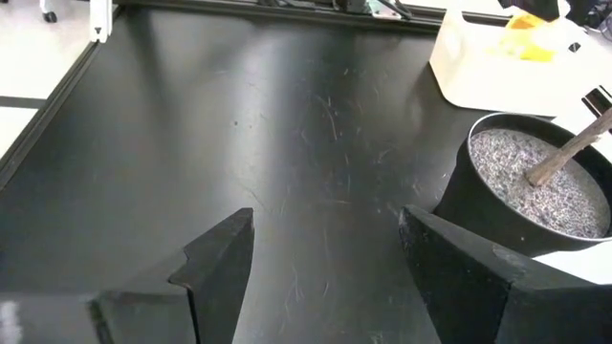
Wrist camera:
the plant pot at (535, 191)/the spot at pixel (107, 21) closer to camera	the plant pot at (535, 191)
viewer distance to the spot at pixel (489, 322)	6.5 cm
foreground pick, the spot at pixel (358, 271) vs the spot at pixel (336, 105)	the spot at pixel (358, 271)
